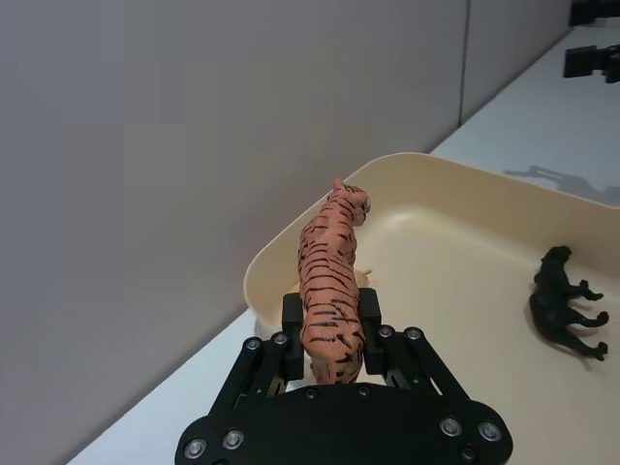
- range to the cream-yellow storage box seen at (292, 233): 345 millimetres
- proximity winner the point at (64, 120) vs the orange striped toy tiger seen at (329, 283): the orange striped toy tiger seen at (329, 283)
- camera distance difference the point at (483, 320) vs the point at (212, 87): 71 millimetres
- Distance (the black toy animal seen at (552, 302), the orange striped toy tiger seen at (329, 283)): 241 millimetres
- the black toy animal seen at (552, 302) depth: 307 millimetres
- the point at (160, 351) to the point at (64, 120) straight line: 198 millimetres
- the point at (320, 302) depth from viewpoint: 157 millimetres
